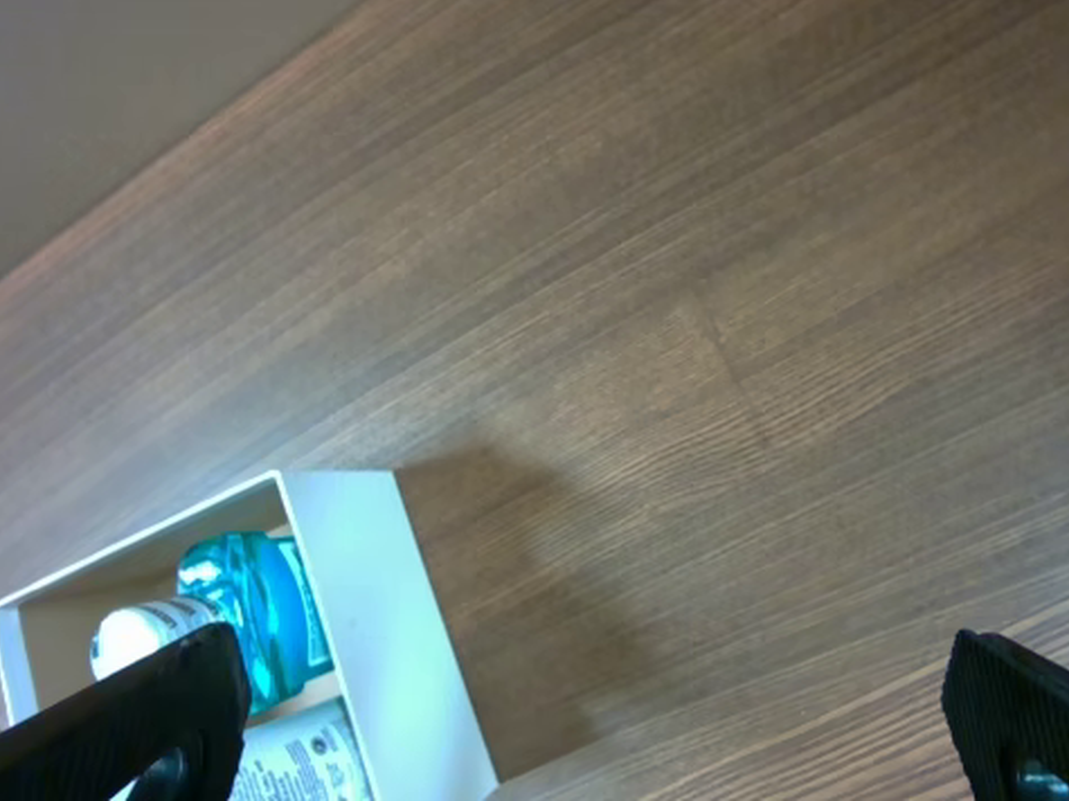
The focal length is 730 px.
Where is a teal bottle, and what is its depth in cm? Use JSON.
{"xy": [239, 572], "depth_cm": 30.3}
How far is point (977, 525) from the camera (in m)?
0.353
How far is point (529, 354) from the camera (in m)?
0.419
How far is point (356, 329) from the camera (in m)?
0.449
